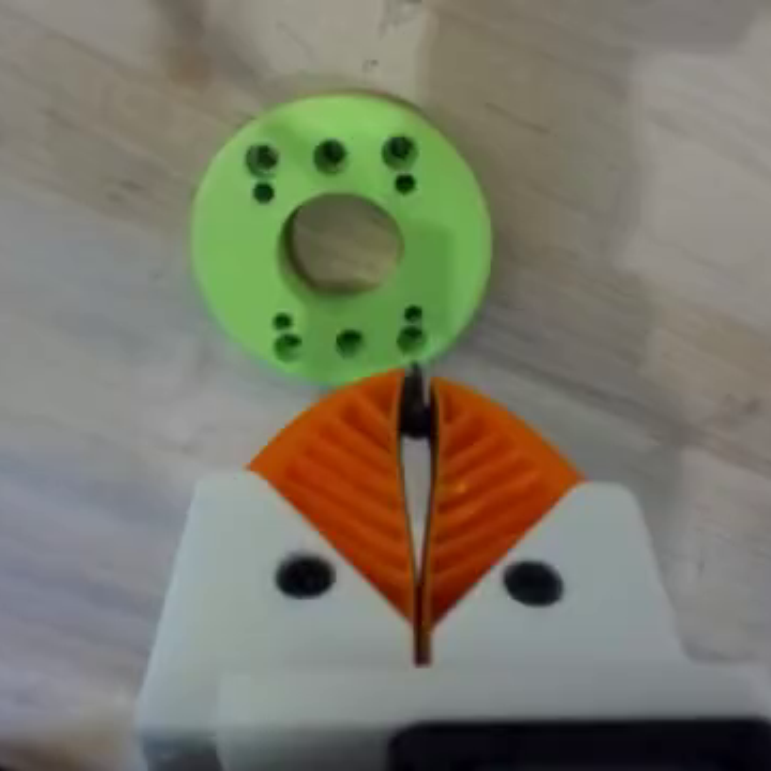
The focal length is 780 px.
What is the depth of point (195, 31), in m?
0.222
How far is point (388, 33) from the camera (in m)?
0.223
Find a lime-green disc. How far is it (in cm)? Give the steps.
Pixel: (341, 142)
Edges: (198, 275), (483, 196)
Apparent size = sqrt((483 - 198)^2 + (275 - 196)^2) = 296 px
True size: about 8.7 cm
Distance from the camera = focal length * true size / apparent size = 780 * 8.7 / 296 = 22.9 cm
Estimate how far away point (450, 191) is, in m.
0.225
